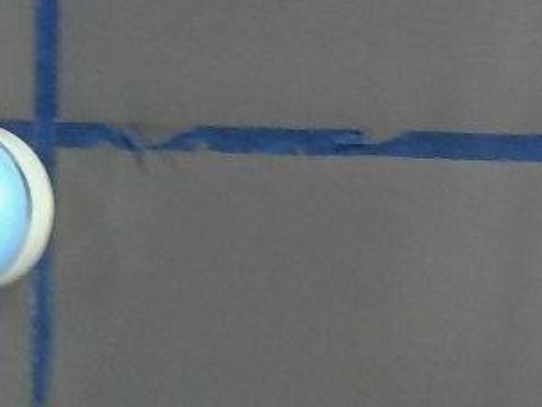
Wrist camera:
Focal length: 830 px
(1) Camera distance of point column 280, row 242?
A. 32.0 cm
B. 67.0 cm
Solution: A
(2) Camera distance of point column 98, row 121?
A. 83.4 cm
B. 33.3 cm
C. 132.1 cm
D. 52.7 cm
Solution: B
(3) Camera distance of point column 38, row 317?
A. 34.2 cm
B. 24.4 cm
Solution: A
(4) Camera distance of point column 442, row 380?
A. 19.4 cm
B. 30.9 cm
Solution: B
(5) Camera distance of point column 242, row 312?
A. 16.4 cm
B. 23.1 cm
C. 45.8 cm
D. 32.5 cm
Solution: D
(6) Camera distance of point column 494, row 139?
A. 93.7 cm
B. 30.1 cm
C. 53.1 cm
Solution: B
